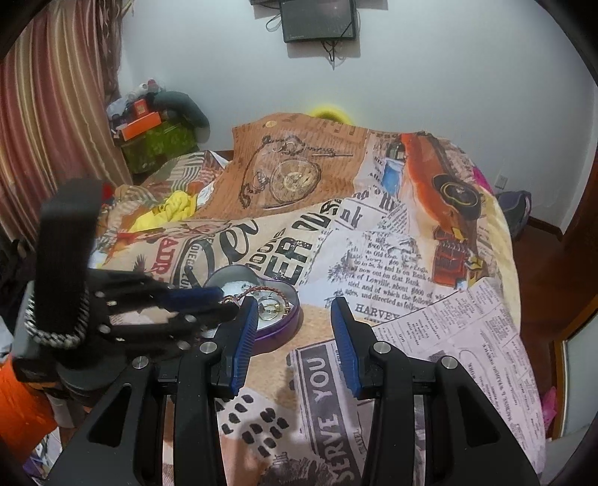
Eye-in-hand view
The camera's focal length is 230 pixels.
Estimate the distance between the camera and the spot at 255,213. A rough figure will do.
=> 525 millimetres.
Estimate how far from the lens the spot at 310,155 is. A rough figure will do.
=> 560 millimetres.
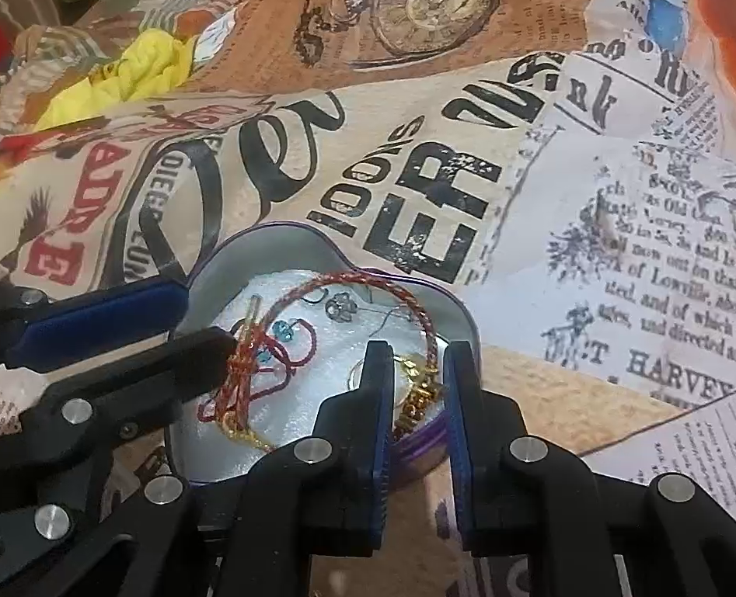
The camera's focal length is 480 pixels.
Estimate the distance between the camera and the spot at 531,133. A rough figure will do.
=> 203 millimetres.
Estimate how far from the lens the spot at 142,416 is. A rough figure will do.
=> 97 millimetres.
